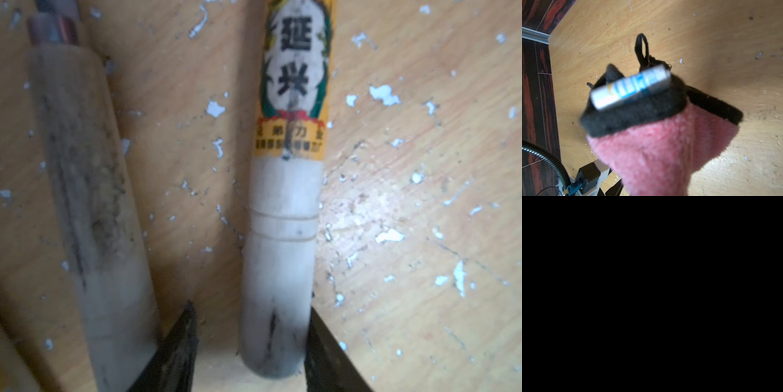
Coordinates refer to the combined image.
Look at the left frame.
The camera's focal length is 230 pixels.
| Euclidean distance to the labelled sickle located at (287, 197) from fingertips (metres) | 0.054 |
